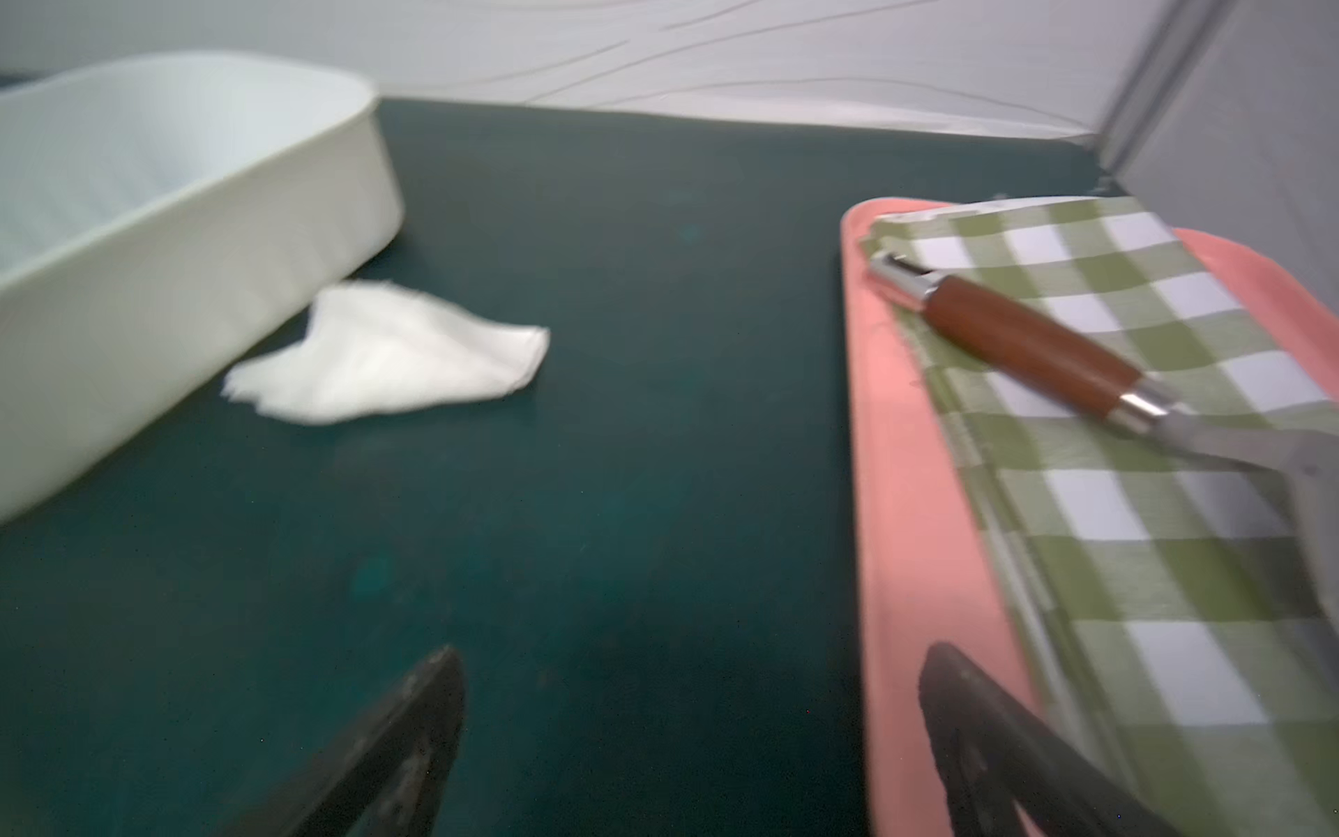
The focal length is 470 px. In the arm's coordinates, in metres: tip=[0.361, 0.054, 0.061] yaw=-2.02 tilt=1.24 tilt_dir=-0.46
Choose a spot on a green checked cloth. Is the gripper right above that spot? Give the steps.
Green checked cloth: pixel (1146, 559)
Going straight down, the gripper lands at: (680, 737)
Gap right in the image ≈ 0.155 m
Gap up in the image ≈ 0.048 m
Image right, in the arm's axes = (cos(yaw), sin(yaw)) = (cos(-2.02), sin(-2.02)) = (-0.434, -0.901)
Image up, in the arm's axes = (-sin(yaw), cos(yaw)) = (0.901, -0.434)
Move = gap right × image right + gap up × image up = 0.155 × (-0.434, -0.901) + 0.048 × (0.901, -0.434) = (-0.024, -0.160) m
New position = tip + move = (0.361, 0.054) + (-0.024, -0.160) = (0.337, -0.106) m
Distance to move = √((-0.024)² + (-0.160)²) = 0.162 m
Lined up (within 0.02 m)? 0.162 ≥ 0.02, so no
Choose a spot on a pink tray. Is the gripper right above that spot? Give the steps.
Pink tray: pixel (927, 579)
Going straight down, the gripper lands at: (680, 737)
Gap right in the image ≈ 0.079 m
Gap up in the image ≈ 0.040 m
Image right, in the arm's axes = (cos(yaw), sin(yaw)) = (cos(-2.02), sin(-2.02)) = (-0.434, -0.901)
Image up, in the arm's axes = (-sin(yaw), cos(yaw)) = (0.901, -0.434)
Move = gap right × image right + gap up × image up = 0.079 × (-0.434, -0.901) + 0.040 × (0.901, -0.434) = (0.002, -0.089) m
New position = tip + move = (0.361, 0.054) + (0.002, -0.089) = (0.363, -0.035) m
Distance to move = √(0.002² + (-0.089)²) = 0.089 m
Lined up (within 0.02 m)? 0.089 ≥ 0.02, so no
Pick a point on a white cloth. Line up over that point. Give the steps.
White cloth: pixel (392, 350)
Going straight down, the gripper lands at: (680, 737)
Gap right in the image ≈ -0.119 m
Gap up in the image ≈ 0.118 m
Image right, in the arm's axes = (cos(yaw), sin(yaw)) = (cos(-2.02), sin(-2.02)) = (-0.434, -0.901)
Image up, in the arm's axes = (-sin(yaw), cos(yaw)) = (0.901, -0.434)
Move = gap right × image right + gap up × image up = -0.119 × (-0.434, -0.901) + 0.118 × (0.901, -0.434) = (0.158, 0.056) m
New position = tip + move = (0.361, 0.054) + (0.158, 0.056) = (0.519, 0.110) m
Distance to move = √(0.158² + 0.056²) = 0.168 m
Lined up already (within 0.02 m)? 0.168 ≥ 0.02, so no
